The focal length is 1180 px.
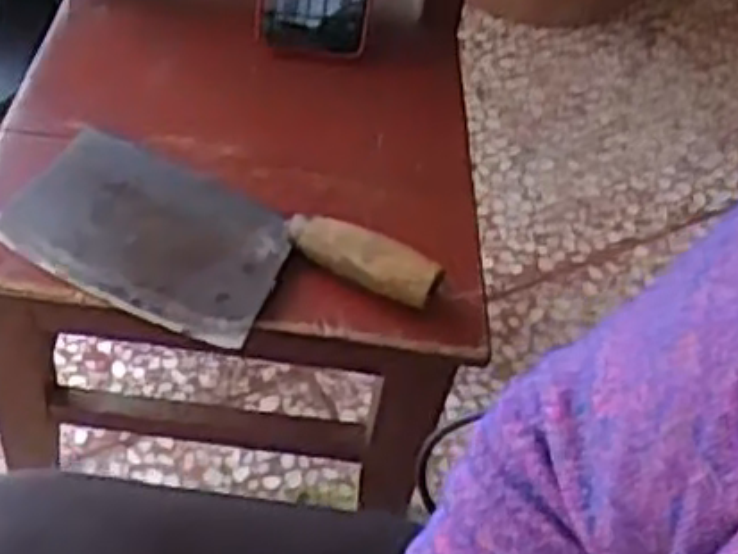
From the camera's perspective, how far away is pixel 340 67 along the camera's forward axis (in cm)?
80.6

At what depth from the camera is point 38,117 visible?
750 millimetres

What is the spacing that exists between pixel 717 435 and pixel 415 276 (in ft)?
1.37

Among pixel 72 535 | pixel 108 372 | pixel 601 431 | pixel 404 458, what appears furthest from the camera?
pixel 108 372

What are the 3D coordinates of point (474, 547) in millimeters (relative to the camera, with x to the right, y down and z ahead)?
(30, 79, 357)

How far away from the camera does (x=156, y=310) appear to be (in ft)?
2.21

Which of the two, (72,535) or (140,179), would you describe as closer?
(72,535)

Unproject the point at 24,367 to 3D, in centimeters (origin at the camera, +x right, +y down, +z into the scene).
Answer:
(-22.8, 6.0, 76.7)

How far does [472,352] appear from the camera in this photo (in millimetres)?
704

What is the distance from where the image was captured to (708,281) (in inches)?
11.94

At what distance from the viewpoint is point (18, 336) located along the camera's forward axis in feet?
2.41

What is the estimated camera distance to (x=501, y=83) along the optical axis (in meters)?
1.27

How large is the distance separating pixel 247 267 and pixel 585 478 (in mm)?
387

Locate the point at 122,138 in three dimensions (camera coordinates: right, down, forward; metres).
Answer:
(-0.157, -0.088, 0.739)

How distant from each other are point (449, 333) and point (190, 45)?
273 mm

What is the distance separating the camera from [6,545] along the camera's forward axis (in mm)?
465

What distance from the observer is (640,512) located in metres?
0.32

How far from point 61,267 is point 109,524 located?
0.25m

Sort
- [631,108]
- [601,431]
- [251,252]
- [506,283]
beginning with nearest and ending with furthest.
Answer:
[601,431] < [251,252] < [506,283] < [631,108]

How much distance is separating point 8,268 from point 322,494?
0.41m

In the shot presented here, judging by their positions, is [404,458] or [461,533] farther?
[404,458]

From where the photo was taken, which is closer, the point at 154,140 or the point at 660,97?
the point at 154,140

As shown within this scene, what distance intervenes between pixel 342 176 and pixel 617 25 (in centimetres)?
66.5
